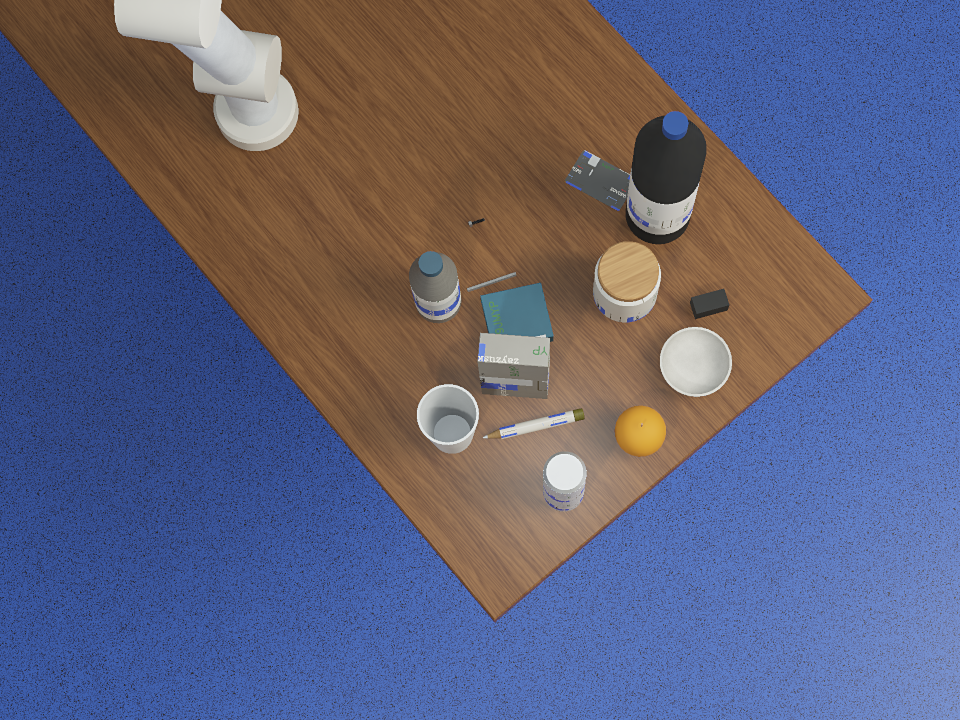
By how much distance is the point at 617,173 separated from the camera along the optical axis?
7.540 feet

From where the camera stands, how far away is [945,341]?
300.1cm

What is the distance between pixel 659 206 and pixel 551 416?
0.307 metres

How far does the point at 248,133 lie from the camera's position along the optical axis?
229.6cm

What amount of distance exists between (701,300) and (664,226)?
0.111 metres

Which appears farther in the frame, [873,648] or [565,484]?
[873,648]

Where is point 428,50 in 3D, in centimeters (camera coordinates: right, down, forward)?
(-7.2, -43.3, 235.7)

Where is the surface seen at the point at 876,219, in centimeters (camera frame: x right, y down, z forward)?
(72.1, -25.6, 306.4)

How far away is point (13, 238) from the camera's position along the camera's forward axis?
122.60 inches

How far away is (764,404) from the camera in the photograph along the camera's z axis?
2.983 meters

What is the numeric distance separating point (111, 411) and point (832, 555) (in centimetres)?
129.8

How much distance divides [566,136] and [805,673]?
1090 millimetres

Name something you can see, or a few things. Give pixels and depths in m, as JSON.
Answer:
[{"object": "marker", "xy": [538, 424], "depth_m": 2.197}, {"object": "box", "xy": [518, 312], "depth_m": 2.226}]

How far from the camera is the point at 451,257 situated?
7.468 feet

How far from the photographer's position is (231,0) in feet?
7.833

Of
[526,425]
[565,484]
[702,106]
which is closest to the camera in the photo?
[565,484]

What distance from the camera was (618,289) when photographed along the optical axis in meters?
2.152

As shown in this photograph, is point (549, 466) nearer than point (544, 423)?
Yes
